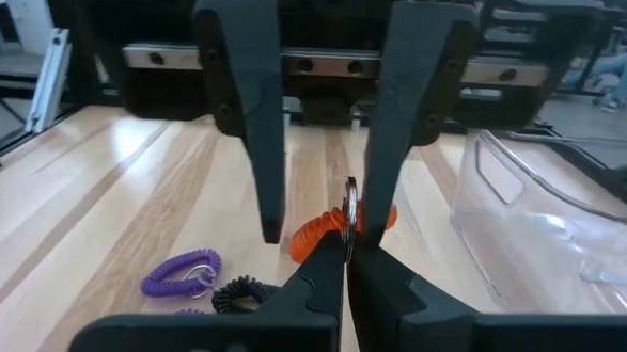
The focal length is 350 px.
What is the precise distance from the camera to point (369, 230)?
87mm

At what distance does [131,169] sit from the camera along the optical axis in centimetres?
38.1

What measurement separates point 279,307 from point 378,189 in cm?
4.3

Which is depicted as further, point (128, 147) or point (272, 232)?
point (128, 147)

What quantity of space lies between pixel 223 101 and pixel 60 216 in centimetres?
26.0

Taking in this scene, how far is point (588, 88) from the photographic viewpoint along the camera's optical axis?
3492mm

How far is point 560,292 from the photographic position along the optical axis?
273mm

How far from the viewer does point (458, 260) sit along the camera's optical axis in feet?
0.98

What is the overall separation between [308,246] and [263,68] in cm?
6.1

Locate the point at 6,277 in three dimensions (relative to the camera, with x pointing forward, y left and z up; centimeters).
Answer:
(24.0, 21.6, -7.2)

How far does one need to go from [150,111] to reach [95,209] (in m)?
0.21

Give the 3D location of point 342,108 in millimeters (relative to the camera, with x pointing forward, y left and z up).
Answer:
(156, -13, 30)

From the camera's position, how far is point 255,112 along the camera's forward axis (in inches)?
4.09

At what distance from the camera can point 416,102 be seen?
10.6 centimetres

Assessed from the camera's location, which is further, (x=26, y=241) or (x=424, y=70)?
(x=26, y=241)

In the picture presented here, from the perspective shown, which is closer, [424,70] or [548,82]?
[424,70]

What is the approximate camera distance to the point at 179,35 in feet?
0.46
